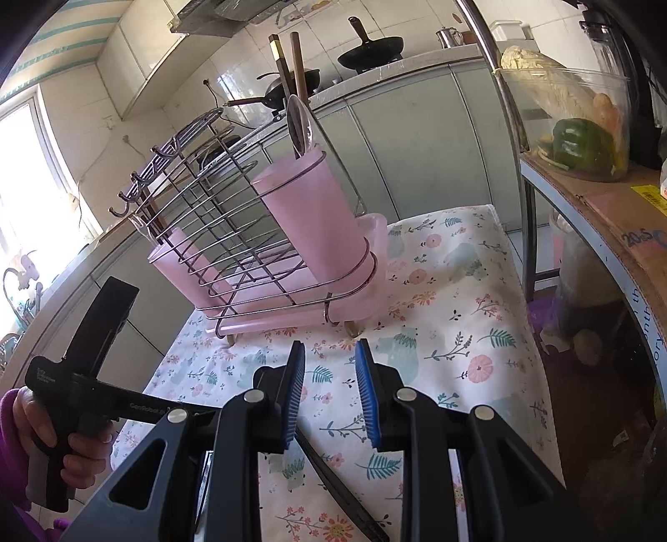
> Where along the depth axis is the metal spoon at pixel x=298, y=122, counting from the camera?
Roughly 6.3 inches.
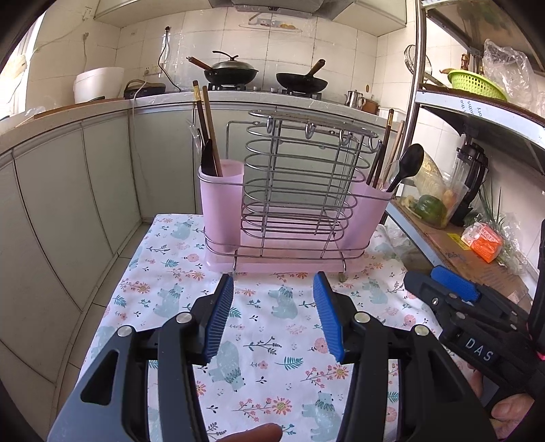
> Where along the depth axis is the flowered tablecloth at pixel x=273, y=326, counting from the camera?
Roughly 9.9 inches.
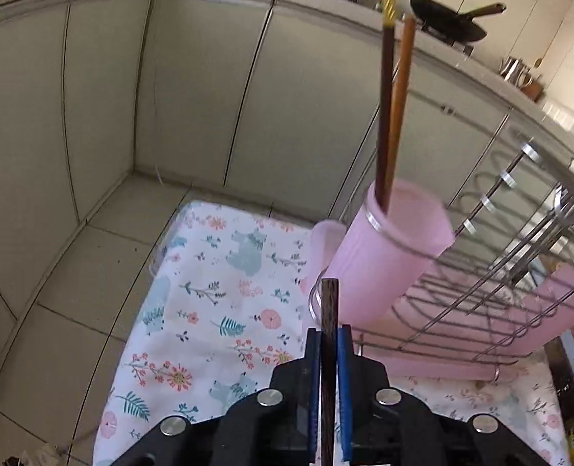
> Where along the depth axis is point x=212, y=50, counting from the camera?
Roughly 31.3 inches.
